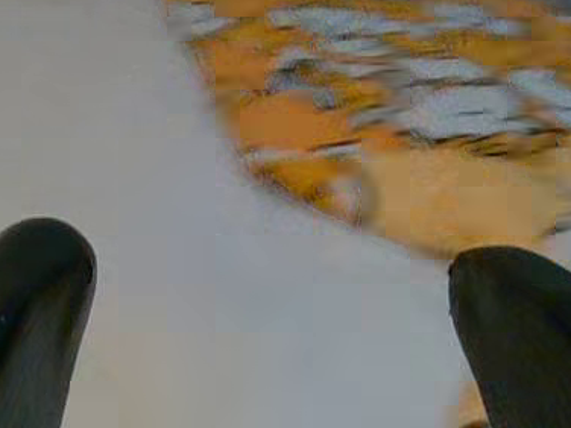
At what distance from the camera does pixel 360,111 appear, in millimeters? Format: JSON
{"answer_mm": 636}
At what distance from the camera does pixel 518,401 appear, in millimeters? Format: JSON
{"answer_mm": 90}
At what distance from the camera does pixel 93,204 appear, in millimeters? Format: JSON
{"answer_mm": 467}
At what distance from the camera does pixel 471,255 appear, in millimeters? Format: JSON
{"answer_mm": 107}
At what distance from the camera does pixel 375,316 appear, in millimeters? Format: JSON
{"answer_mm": 393}
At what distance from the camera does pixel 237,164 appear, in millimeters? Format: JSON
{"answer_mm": 545}
